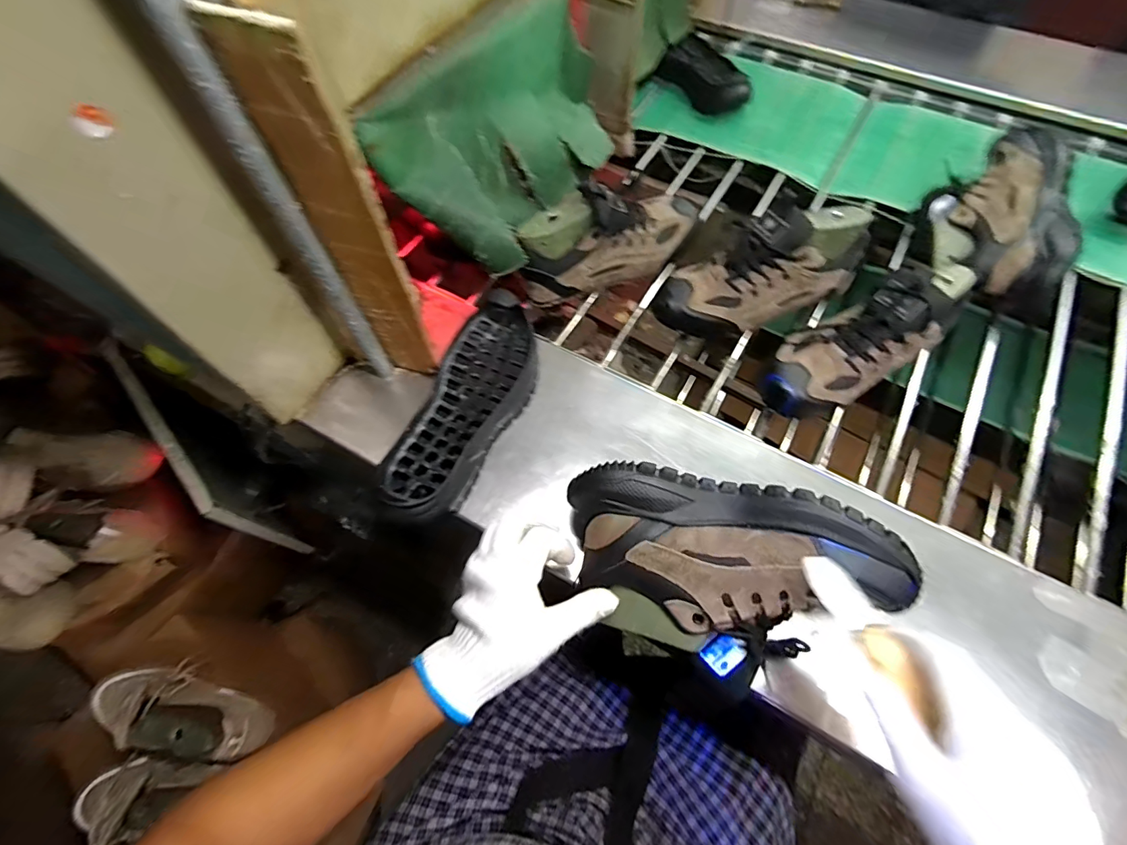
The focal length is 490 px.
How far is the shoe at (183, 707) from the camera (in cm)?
66.5
